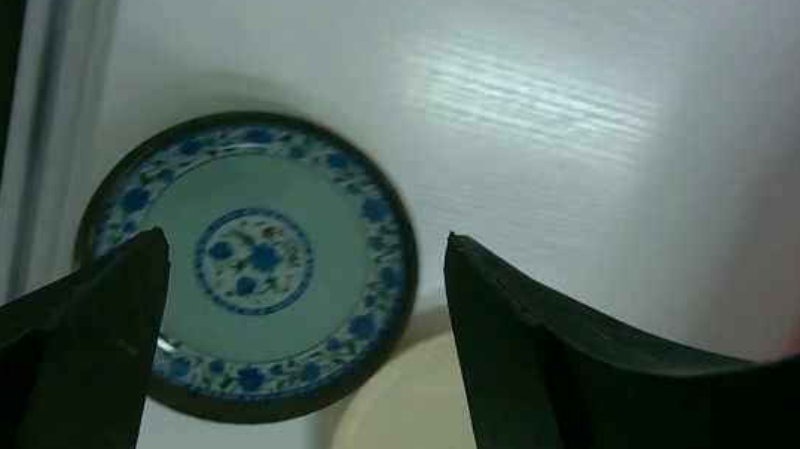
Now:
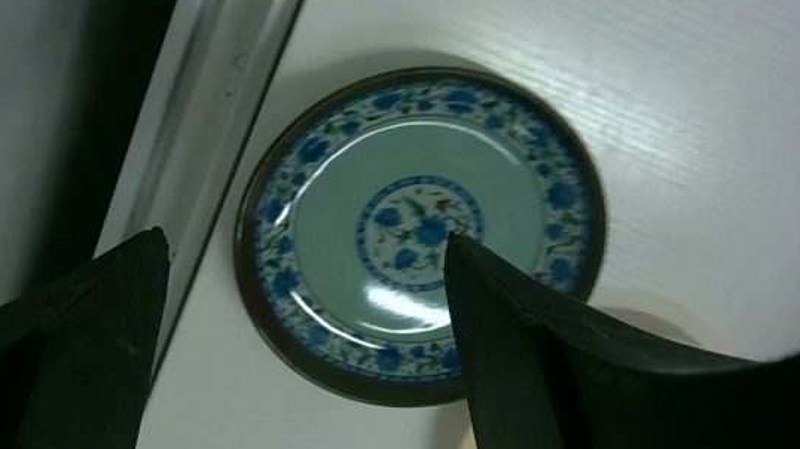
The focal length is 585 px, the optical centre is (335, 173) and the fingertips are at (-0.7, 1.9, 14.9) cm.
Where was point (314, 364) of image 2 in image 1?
[178, 395]
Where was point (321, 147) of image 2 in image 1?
[144, 196]
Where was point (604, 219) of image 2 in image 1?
[410, 226]
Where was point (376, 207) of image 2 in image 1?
[208, 243]
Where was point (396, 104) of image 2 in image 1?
[201, 150]
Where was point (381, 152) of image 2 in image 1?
[201, 192]
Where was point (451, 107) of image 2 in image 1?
[253, 145]
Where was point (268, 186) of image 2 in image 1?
[99, 237]
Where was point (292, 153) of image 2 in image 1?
[114, 206]
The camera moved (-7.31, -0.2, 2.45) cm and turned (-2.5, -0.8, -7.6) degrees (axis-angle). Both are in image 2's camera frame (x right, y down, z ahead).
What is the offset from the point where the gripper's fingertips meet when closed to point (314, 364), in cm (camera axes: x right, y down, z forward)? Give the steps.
Match in image 1: (178, 395)
Lens distortion: small
Without the rotation = (178, 395) rotated by (2.5, 0.8, 7.6) degrees = (163, 344)
Parallax in x = 163 − 314 = -151 px
Pixels from centre = 163 − 335 = -172 px
Depth = (focal length × move right − pixels from centre × move ahead) ÷ parallax = (585 × (-7.31) − (-172) × 2.45) ÷ (-151) = (-4276.35 − (-421.4)) ÷ (-151) = -3854.95 ÷ (-151) = 25.5 cm
Right of the camera = (x − centre x) × depth ÷ focal length = (314 − 335) × 25.5 ÷ 585 = -0.9 cm
Down from the camera = (y − centre y) × depth ÷ focal length = (364 − 173) × 25.5 ÷ 585 = 8.3 cm
Offset = (right, down, depth) − fingertips = (-0.9, 8.3, 25.5) − (-0.7, 1.9, 14.9) = (-0.2, 6.4, 10.6) cm
Is that point where the fingertips would close? no
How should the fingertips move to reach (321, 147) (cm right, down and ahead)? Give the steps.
Match in image 1: (144, 196)
Lens distortion: small
Without the rotation = (144, 196) rotated by (2.5, 0.8, 7.6) degrees = (153, 146)
Parallax in x = 153 − 321 = -168 px
Pixels from centre = 153 − 335 = -182 px
Depth = (focal length × move right − pixels from centre × move ahead) ÷ parallax = (585 × (-7.31) − (-182) × 2.45) ÷ (-168) = (-4276.35 − (-445.9)) ÷ (-168) = -3830.45 ÷ (-168) = 22.8 cm
Right of the camera = (x − centre x) × depth ÷ focal length = (321 − 335) × 22.8 ÷ 585 = -0.5 cm
Down from the camera = (y − centre y) × depth ÷ focal length = (147 − 173) × 22.8 ÷ 585 = -1.0 cm
Offset = (right, down, depth) − fingertips = (-0.5, -1.0, 22.8) − (-0.7, 1.9, 14.9) = (0.2, -2.9, 7.9) cm
Is that point where the fingertips would close? no
